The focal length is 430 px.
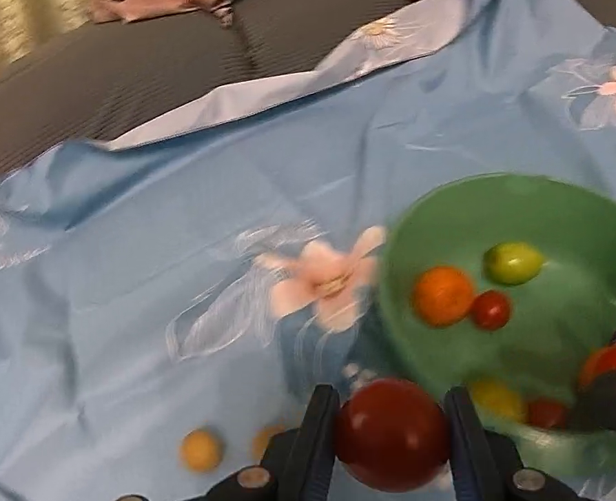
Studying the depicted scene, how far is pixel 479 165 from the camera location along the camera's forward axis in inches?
16.57

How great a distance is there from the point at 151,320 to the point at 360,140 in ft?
0.969

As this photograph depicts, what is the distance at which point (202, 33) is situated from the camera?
499 millimetres

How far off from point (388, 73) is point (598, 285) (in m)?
0.404

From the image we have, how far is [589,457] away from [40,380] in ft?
1.170

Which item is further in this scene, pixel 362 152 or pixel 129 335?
pixel 362 152

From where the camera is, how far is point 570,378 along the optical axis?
23.2 centimetres

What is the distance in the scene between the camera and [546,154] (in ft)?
1.433

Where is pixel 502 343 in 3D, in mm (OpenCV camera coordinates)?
(133, 64, 264)

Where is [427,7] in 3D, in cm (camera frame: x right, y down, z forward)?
(15.3, -35.9, 52.5)

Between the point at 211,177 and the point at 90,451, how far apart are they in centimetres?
31.0

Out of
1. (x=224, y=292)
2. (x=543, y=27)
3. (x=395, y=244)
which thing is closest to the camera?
(x=395, y=244)

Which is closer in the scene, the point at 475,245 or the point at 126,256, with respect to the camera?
the point at 475,245

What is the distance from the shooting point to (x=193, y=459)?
0.746 ft

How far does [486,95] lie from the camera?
1.818 ft

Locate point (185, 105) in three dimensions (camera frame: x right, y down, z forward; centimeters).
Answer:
(-15.8, -17.9, 49.1)

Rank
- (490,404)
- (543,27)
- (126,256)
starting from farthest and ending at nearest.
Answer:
1. (543,27)
2. (126,256)
3. (490,404)

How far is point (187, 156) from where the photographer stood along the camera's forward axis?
0.513 m

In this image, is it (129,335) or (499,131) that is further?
(499,131)

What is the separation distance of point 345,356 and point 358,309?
0.110ft

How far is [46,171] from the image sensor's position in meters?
0.401

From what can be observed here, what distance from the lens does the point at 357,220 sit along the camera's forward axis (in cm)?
36.0

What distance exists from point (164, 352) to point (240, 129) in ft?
1.107
